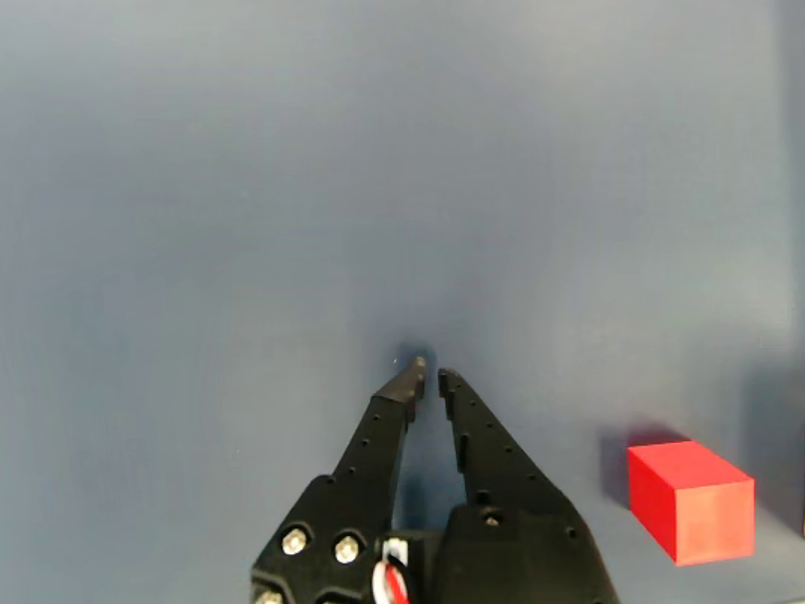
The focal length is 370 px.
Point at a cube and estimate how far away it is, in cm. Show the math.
Location: (691, 499)
Opposite edges: (689, 440), (693, 563)
Span in the image = sqrt((693 - 689)^2 + (563 - 440)^2) = 123 px
Actual span ≈ 4.5 cm
Distance = focal length * actual span / span in the image = 370 * 4.5 / 123 = 13.5 cm
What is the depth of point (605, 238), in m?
0.154
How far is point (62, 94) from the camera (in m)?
0.152
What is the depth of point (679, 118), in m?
0.151
